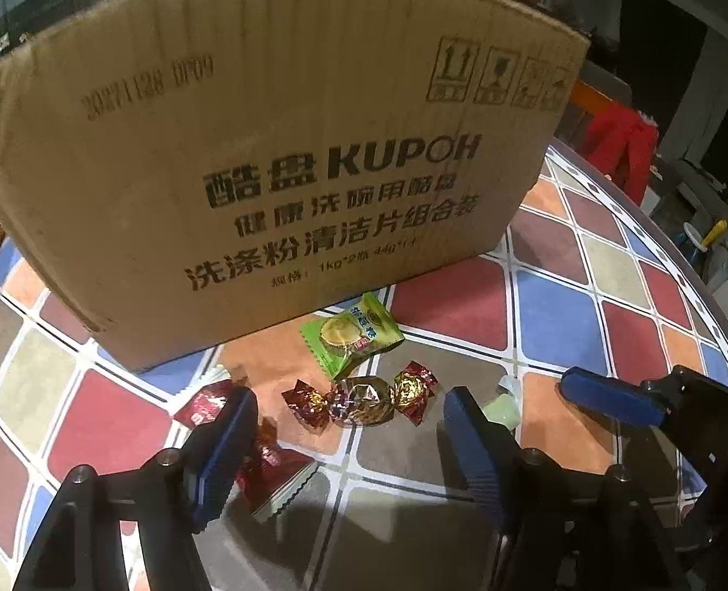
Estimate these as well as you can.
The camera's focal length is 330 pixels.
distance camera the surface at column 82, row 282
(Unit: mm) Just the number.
80
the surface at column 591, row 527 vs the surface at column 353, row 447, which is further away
surface at column 353, row 447
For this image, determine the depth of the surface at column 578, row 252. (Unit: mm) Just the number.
232
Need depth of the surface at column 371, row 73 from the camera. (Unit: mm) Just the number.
78
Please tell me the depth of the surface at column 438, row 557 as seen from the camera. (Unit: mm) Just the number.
105
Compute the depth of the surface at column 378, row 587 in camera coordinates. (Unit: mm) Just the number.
95
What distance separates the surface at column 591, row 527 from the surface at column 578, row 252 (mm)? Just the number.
237
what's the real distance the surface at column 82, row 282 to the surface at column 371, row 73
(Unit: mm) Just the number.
111
